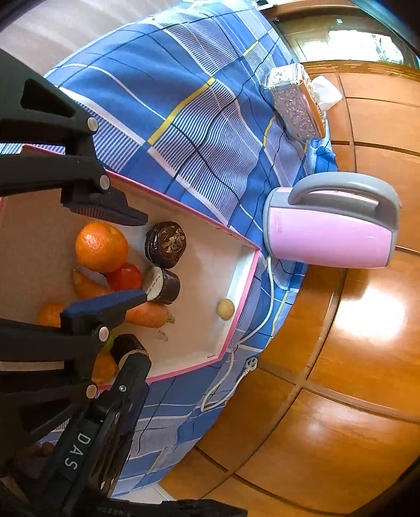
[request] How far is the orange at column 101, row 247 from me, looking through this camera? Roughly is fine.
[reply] around 12 cm
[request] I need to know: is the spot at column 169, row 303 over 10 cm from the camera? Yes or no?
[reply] yes
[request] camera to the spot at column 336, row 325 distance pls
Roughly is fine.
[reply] around 36 cm
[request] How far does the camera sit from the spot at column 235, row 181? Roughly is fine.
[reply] around 26 cm
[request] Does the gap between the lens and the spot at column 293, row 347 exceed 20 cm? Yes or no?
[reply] yes
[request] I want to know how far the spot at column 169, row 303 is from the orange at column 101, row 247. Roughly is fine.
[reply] around 9 cm
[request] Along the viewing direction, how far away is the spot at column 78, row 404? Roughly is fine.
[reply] around 5 cm
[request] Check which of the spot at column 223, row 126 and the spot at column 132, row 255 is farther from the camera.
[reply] the spot at column 223, row 126
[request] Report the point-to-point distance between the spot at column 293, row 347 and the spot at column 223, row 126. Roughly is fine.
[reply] around 49 cm
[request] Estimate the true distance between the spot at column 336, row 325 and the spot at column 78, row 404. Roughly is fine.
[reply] around 50 cm
